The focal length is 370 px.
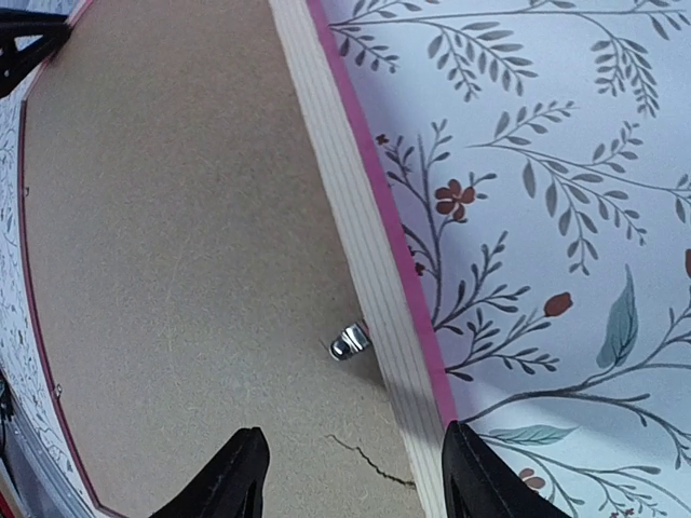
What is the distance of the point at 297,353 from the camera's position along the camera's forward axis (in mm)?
139

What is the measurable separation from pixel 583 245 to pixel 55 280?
0.350 m

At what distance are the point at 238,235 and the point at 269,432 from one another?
0.285 feet

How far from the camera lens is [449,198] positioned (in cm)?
11.5

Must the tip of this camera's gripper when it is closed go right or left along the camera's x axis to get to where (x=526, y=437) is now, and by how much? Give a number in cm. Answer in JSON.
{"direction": "right", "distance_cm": 6.0}

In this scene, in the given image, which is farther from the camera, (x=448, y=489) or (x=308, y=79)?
(x=308, y=79)

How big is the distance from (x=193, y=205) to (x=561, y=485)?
0.633ft

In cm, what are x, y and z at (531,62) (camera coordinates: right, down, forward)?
(6.1, -6.5, 10.0)

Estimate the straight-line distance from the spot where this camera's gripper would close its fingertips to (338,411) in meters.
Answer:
0.041

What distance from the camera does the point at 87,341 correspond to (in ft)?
0.717

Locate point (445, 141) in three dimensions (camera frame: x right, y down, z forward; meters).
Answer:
(0.032, -0.038, 0.114)

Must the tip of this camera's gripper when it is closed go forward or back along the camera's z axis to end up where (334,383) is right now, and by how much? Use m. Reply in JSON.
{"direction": "forward", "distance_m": 0.040}

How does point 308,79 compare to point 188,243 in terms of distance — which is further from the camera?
point 188,243

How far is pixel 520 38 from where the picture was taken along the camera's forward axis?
0.331ft

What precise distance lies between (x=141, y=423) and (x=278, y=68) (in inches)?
8.61

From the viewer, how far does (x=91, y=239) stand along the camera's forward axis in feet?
0.680

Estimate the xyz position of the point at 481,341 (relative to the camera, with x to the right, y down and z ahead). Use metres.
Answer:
(0.043, 0.027, 0.113)

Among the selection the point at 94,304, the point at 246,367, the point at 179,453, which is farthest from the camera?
the point at 94,304

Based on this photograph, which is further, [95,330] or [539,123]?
[95,330]

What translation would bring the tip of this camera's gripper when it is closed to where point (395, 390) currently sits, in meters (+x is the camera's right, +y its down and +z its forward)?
(0.015, -0.009, 0.022)

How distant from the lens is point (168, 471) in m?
0.186

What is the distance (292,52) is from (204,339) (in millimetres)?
132

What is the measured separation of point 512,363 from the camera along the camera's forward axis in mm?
108

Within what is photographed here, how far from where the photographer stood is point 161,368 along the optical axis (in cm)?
17.8

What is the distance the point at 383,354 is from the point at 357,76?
0.100m

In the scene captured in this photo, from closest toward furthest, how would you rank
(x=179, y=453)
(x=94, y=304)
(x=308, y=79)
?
(x=308, y=79) → (x=179, y=453) → (x=94, y=304)

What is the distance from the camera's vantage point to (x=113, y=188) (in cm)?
19.3
